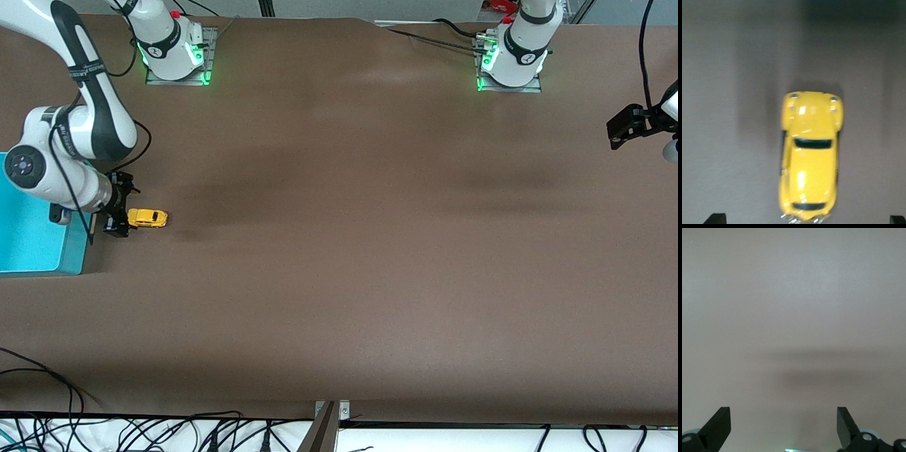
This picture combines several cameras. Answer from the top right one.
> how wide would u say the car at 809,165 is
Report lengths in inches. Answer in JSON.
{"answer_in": 1.6}
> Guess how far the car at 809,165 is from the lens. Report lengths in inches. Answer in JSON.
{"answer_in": 7.9}
